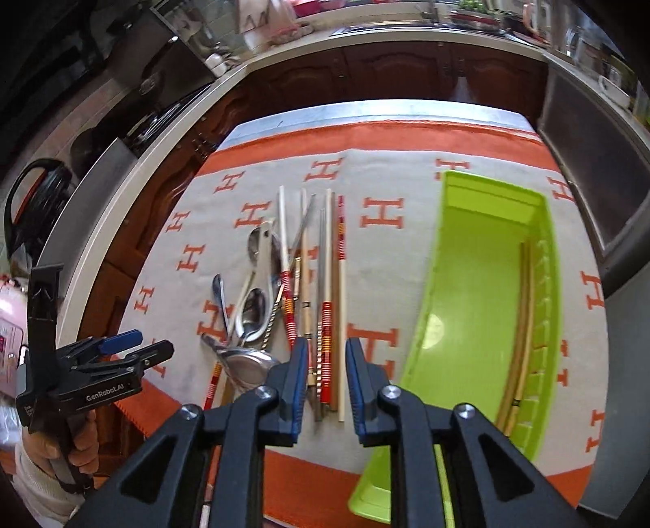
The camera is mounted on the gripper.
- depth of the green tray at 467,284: 20.1 cm
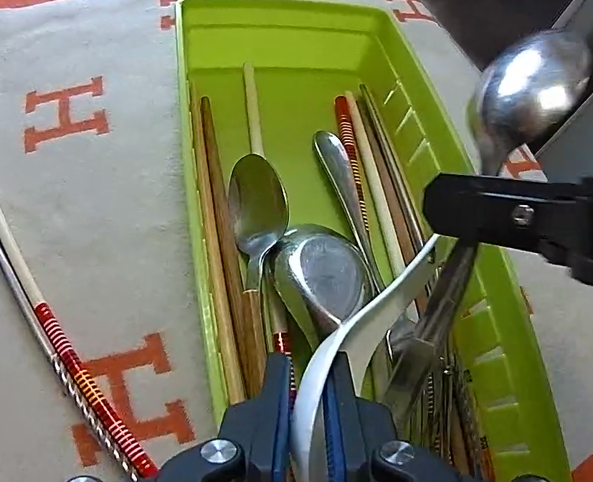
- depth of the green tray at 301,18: 22.0 cm
